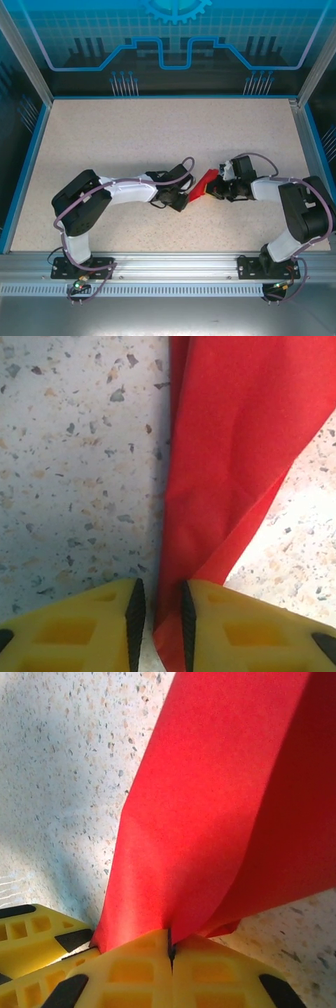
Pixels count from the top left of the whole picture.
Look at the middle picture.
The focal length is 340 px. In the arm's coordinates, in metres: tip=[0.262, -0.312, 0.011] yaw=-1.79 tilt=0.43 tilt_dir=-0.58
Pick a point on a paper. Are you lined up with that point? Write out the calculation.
Paper: pixel (251, 395)
Going straight down, the gripper lands at: (160, 596)
Error right in the picture: about 0.022 m
Error up in the picture: about 0.054 m
Picture right, in the arm's axes = (cos(yaw), sin(yaw)) = (cos(-1.79), sin(-1.79)) = (-0.217, -0.976)
Picture up, in the arm's axes = (-sin(yaw), cos(yaw)) = (0.976, -0.217)
Move = error right * picture right + error up * picture up = 0.022 * (-0.217, -0.976) + 0.054 * (0.976, -0.217) = (0.048, -0.033) m
Target = tip + move = (0.262, -0.312) + (0.048, -0.033) = (0.310, -0.345) m
Distance to move = sqrt(0.048^2 + (-0.033)^2) = 0.058 m
Lined up (within 0.02 m)? 0.058 >= 0.02, so no
